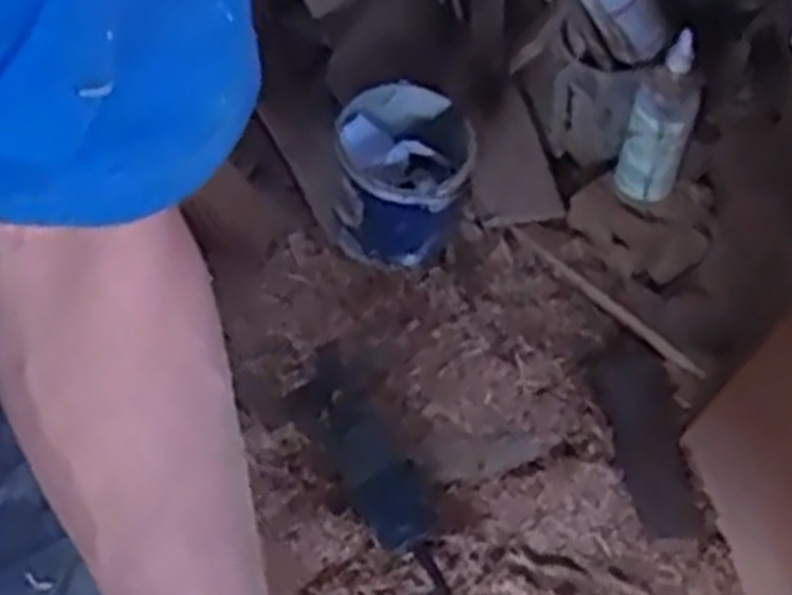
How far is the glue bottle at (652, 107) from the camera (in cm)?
147.8
